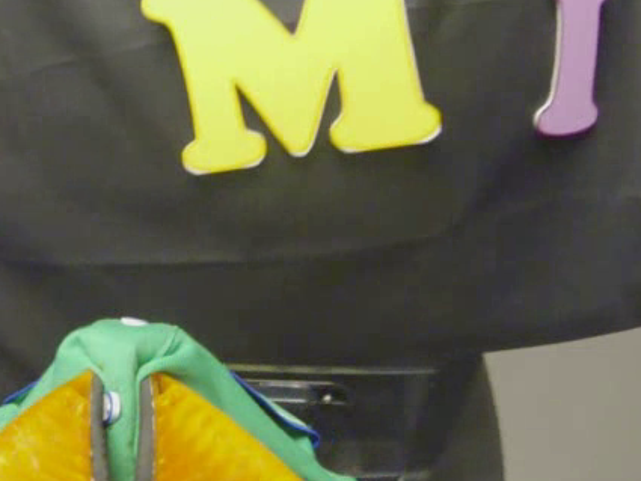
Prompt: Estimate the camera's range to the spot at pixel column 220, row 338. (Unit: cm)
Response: Close to 83.4 centimetres.

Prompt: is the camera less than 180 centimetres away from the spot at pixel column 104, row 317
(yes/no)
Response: Yes

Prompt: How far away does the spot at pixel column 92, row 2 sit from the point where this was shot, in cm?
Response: 53.5 centimetres from the camera.

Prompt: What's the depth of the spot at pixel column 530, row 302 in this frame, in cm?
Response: Around 83.8 centimetres.

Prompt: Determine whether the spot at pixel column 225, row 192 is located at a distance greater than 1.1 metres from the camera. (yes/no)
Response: No

